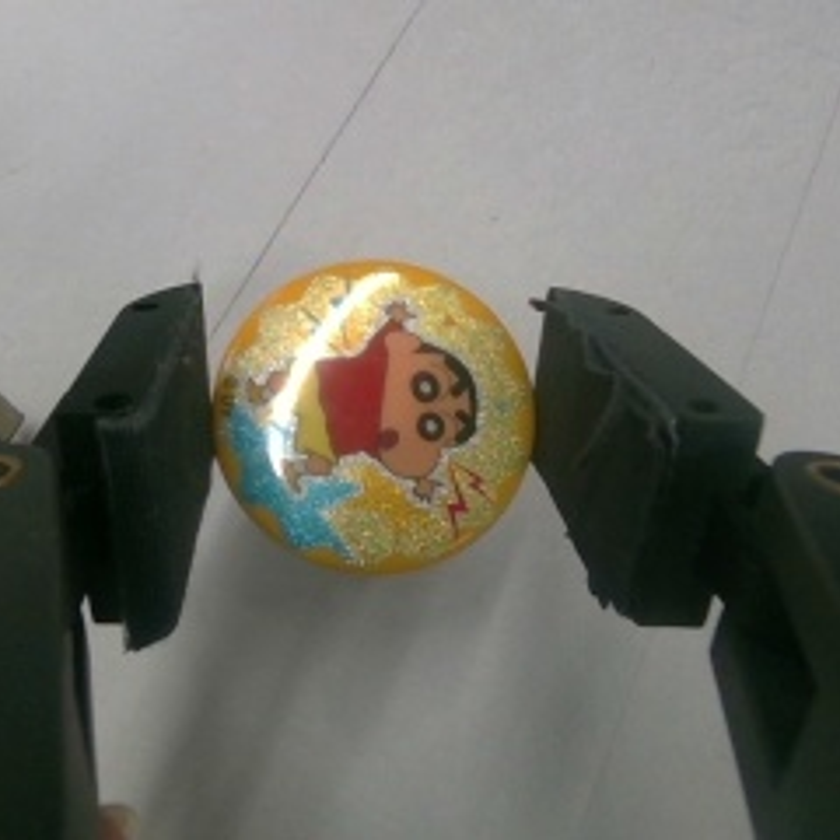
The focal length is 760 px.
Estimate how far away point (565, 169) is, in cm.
15.7
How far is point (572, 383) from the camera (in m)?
0.094
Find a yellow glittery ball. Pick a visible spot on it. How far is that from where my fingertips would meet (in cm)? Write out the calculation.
Where the fingertips would meet: at (355, 387), depth ≈ 10.8 cm
Yellow glittery ball: at (376, 421), depth ≈ 9.3 cm
Forward = object depth - fingertip depth = 9.3 - 10.8 = -1.5 cm
Right of the fingertips ≈ 0.2 cm
Down from the fingertips ≈ 0.5 cm
Total distance = sqrt(forward^2 + right^2 + down^2) = sqrt((-1.5)^2 + 0.2^2 + 0.5^2) = 1.6 cm
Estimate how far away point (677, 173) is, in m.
0.158
